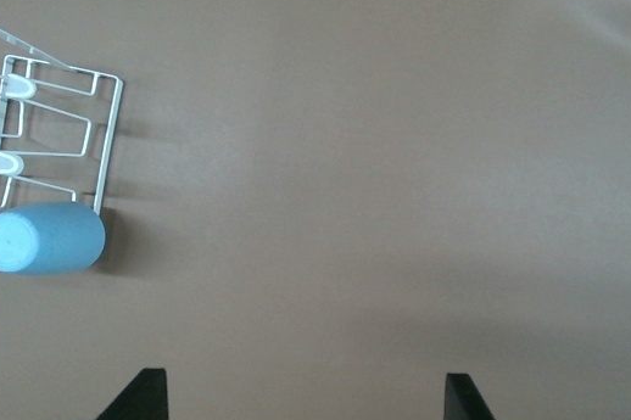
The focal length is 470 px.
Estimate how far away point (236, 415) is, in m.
0.581
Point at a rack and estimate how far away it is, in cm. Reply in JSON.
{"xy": [110, 138], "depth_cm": 55.8}
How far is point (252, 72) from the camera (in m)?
0.567
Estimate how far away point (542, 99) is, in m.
0.588
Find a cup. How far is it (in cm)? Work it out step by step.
Position in the image: (44, 240)
Edge pixels: (38, 204), (44, 274)
Span in pixels = √((44 - 38)² + (274 - 204)²) = 70 px
Real span ≈ 6.6 cm
Distance = focal length · real span / span in pixels = 470 · 6.6 / 70 = 44.3 cm
